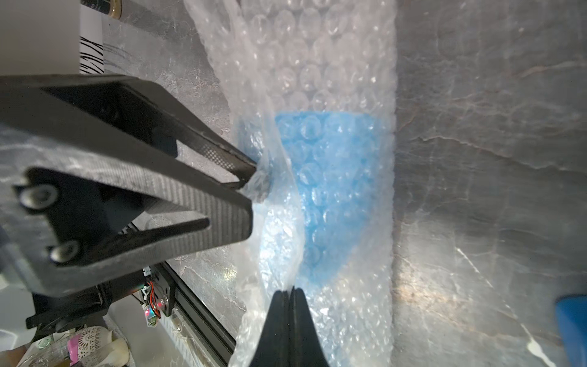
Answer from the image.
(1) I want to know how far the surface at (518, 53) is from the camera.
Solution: Somewhere near 101 millimeters.
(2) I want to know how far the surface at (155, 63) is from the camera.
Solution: Somewhere near 308 millimeters.
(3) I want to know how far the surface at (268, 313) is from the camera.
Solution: Somewhere near 77 millimeters.
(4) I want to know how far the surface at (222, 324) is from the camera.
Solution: Somewhere near 280 millimeters.
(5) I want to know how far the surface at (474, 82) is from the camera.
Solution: Somewhere near 111 millimeters.
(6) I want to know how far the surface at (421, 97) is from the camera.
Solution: Somewhere near 125 millimeters.
